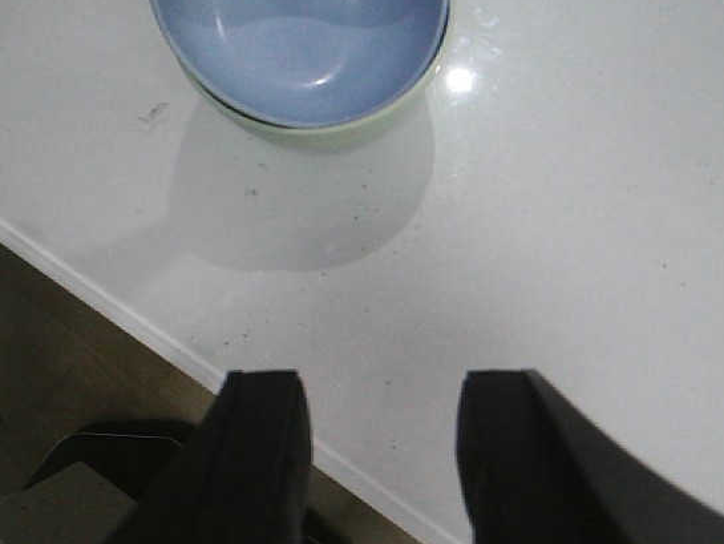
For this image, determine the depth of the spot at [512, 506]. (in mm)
82
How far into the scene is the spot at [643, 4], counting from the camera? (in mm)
365
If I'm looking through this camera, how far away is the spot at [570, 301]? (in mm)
320
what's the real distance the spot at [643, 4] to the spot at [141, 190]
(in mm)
296
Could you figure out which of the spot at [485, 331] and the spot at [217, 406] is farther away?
spot at [485, 331]
